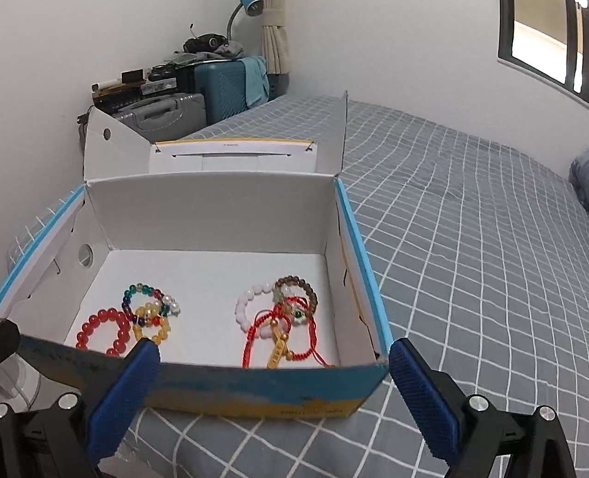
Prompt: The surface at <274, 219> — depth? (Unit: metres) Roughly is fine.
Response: 0.36 m, roughly.

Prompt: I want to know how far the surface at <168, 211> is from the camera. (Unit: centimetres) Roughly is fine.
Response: The surface at <168, 211> sits about 35 cm away.

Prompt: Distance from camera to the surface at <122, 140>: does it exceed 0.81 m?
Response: no

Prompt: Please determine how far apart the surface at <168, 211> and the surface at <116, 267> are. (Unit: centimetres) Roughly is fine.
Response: It's about 12 cm.

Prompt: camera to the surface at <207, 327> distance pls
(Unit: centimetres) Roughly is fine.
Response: Close to 29 cm.

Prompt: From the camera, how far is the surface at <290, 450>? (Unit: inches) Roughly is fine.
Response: It's 7 in away.

